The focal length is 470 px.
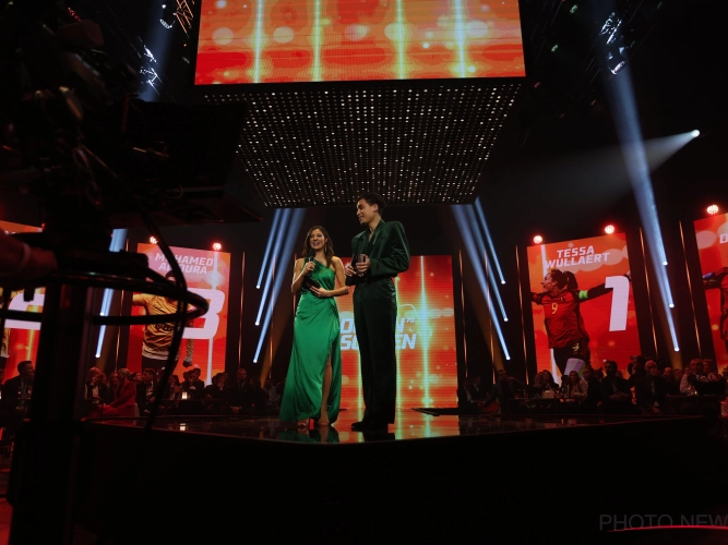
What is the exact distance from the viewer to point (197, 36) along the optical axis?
4.53 meters

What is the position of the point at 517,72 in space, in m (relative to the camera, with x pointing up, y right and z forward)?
(1.86, 1.43, 4.44)

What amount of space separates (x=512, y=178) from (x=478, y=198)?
1.06 m

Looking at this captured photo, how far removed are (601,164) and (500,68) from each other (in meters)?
8.27

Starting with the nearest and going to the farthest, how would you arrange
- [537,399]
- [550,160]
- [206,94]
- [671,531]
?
[671,531] < [206,94] < [537,399] < [550,160]

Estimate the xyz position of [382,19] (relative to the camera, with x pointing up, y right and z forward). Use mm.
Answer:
(2385, 174, 4469)

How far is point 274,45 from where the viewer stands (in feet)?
14.8

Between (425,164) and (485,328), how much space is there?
23.0 ft

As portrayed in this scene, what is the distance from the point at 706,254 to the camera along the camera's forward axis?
9.95 m

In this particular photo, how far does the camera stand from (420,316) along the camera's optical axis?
12.3 meters

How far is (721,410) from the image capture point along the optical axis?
759cm

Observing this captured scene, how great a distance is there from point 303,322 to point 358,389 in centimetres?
819

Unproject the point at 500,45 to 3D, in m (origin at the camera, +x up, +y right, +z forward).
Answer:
(2.13, 1.28, 4.47)

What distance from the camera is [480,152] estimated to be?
6.01 meters

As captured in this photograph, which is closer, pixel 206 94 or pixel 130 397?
pixel 206 94

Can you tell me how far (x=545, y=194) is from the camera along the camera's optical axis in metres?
12.3

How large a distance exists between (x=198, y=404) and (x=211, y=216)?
26.8 ft

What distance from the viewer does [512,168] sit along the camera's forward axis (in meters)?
12.4

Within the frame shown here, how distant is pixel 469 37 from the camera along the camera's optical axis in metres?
4.47

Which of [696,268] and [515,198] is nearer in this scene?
[696,268]

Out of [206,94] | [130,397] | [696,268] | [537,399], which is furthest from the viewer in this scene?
[696,268]

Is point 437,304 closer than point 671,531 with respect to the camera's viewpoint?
No

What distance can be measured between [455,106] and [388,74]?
2.94 feet
